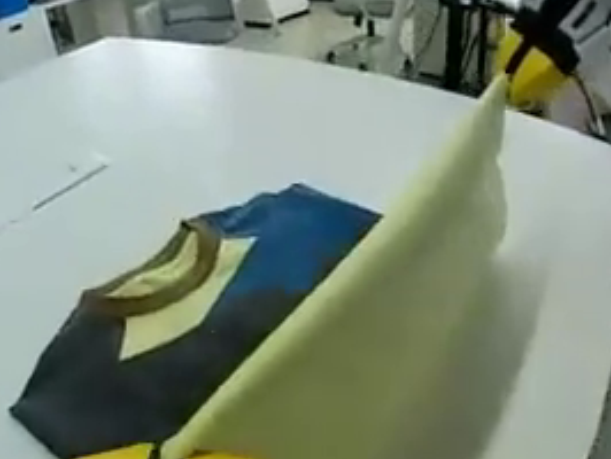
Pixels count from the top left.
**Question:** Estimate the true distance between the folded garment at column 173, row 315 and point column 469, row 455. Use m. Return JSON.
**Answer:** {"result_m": 0.235}

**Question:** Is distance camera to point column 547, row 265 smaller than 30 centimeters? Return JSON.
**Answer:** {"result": false}

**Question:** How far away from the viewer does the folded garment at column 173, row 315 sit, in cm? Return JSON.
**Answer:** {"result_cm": 35.2}

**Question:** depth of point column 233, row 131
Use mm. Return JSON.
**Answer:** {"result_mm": 611}

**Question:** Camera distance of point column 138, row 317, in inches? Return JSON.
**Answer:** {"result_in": 13.7}

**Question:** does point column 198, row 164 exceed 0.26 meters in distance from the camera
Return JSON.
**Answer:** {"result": true}

